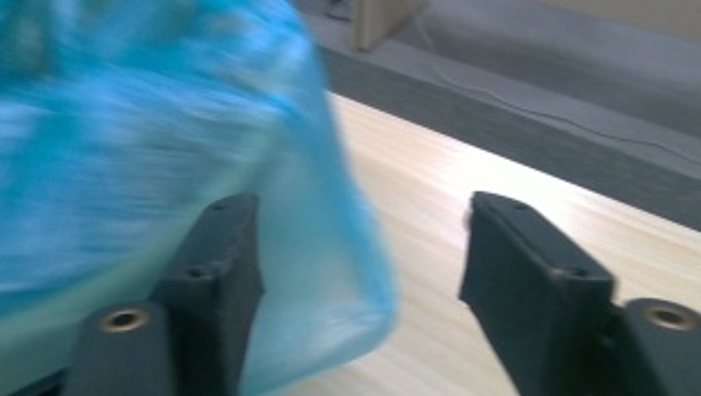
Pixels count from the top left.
The estimated depth of the point at 647,92 from the camera is 176.5 cm.
The photo places the point at 674,21 at a depth of 133.9 cm.
The camera depth at the point at 413,315 is 33.6 cm.
Between the point at 394,390 and the point at 385,174, the one that lies farther from the camera is the point at 385,174.
In camera coordinates, the point at 440,19 has a depth of 207.8 cm.
